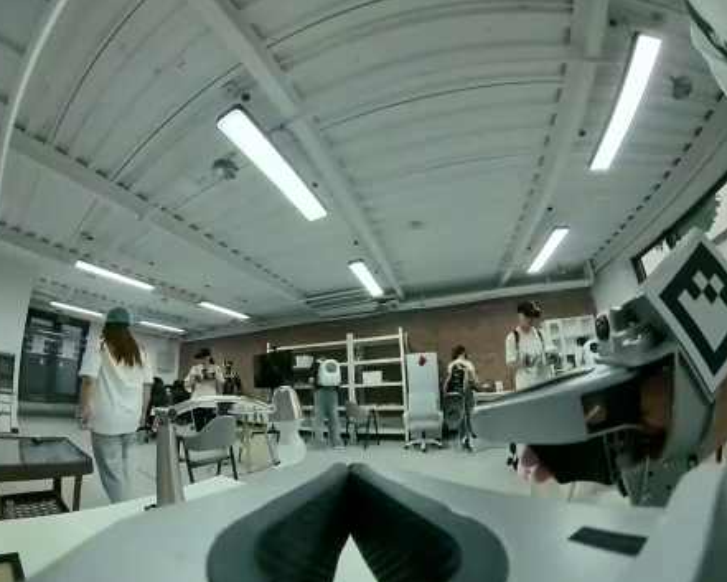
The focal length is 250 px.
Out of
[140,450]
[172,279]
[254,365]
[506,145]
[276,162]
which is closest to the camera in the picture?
[276,162]

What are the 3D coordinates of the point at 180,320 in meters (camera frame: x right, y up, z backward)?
(-3.940, -0.516, -4.564)

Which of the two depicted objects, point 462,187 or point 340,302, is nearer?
point 462,187

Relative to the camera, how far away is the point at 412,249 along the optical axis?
359.9 centimetres

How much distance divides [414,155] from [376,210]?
2.611ft

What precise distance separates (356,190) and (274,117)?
1039 mm

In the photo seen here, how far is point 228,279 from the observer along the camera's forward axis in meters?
4.000

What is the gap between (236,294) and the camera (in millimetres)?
4619

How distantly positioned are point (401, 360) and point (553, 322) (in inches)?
112.73

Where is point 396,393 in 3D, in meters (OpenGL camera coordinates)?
(0.609, -1.802, -4.159)

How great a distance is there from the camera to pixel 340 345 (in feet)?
15.250

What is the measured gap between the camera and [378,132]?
6.073 feet

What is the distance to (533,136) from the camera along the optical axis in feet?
5.887

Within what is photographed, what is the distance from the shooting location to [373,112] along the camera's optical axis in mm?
1687

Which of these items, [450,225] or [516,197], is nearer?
[516,197]

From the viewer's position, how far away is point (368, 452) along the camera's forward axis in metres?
3.031

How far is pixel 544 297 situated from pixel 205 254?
5778mm

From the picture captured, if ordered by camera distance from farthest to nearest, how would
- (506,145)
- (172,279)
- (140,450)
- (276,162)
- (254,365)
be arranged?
(254,365), (172,279), (140,450), (506,145), (276,162)

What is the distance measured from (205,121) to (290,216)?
1.343m

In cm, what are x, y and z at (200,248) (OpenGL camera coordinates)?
(-197.2, 58.8, -272.0)

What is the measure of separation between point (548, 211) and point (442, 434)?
3.736m

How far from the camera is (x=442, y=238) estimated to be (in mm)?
3343

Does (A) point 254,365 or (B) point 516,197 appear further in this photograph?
(A) point 254,365
